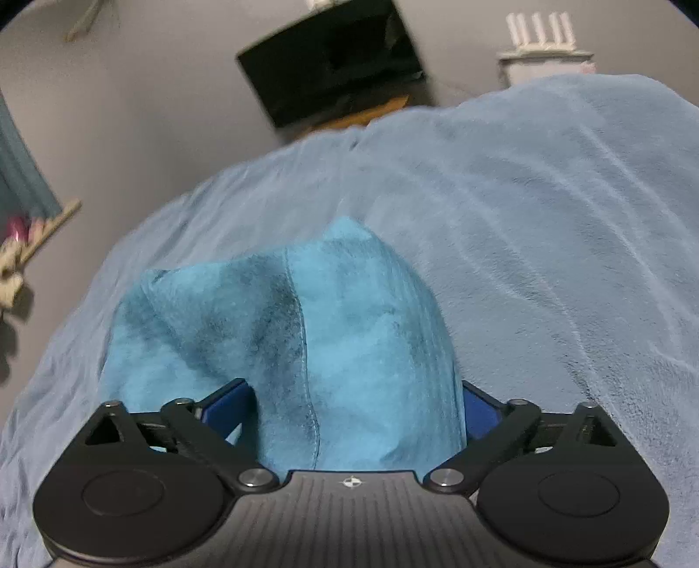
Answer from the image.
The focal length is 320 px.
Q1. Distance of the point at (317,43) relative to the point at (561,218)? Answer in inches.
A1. Roughly 55.8 inches.

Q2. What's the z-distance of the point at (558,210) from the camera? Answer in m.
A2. I'd estimate 0.318 metres.

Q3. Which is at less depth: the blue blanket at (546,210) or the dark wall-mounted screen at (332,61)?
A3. The blue blanket.

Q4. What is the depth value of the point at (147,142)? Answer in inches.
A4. The depth is 75.1 inches.

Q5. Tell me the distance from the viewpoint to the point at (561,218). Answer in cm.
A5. The depth is 31.1 centimetres.

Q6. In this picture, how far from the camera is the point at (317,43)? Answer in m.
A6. 1.131 metres, roughly.

